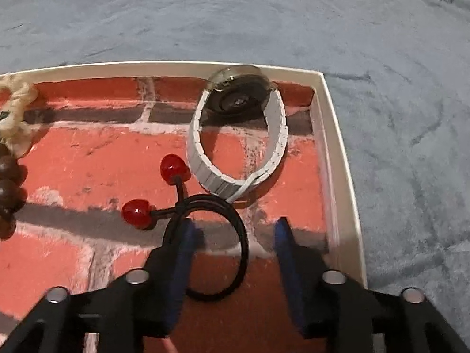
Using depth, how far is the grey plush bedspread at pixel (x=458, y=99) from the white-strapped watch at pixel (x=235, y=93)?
0.248 metres
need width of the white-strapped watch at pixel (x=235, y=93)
0.052 metres
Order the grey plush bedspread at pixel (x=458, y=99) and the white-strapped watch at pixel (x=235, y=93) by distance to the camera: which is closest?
The white-strapped watch
